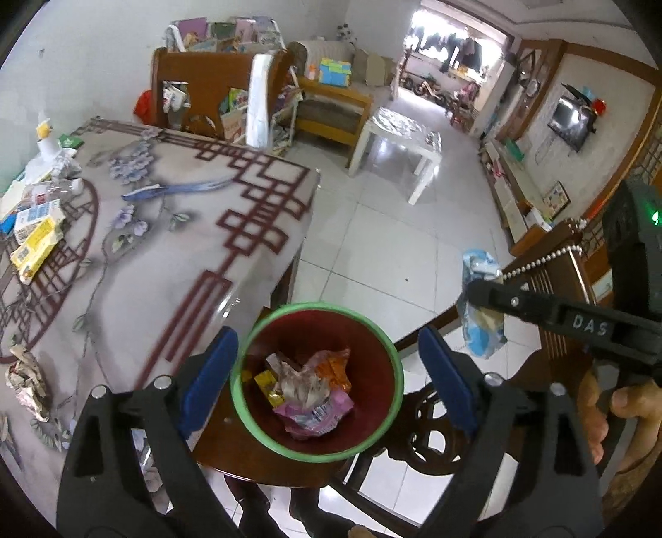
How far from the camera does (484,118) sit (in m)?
3.267

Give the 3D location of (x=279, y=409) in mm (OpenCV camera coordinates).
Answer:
(-84, 251, 370)

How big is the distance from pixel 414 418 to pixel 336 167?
1765 mm

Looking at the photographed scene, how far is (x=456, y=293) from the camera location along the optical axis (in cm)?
136.6

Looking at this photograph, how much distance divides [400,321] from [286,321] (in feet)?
2.980

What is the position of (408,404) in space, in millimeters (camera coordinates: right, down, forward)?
(128, 233, 349)

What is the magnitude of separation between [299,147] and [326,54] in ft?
2.918

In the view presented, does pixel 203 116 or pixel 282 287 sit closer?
pixel 203 116

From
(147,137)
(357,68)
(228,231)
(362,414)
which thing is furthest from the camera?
(357,68)

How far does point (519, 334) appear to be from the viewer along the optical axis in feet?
4.237

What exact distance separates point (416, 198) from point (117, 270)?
1.775 metres

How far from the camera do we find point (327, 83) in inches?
55.18

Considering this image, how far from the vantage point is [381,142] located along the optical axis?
230.8 cm

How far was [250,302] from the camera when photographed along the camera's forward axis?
0.990 ft

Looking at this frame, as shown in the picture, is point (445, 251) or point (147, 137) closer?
point (147, 137)

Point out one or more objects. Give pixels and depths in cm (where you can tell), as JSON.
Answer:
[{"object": "sofa", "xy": [322, 50], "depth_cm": 156.3}, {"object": "wall television", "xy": [573, 121]}, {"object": "red bin", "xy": [375, 372], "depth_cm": 40.4}, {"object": "dining table", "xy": [173, 231], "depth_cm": 31.7}, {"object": "tiled floor", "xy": [393, 231], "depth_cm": 154.0}, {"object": "crumpled paper ball", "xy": [26, 381]}]

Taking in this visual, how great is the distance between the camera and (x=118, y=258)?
26.8 cm

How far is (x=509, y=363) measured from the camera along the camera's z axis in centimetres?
114.4
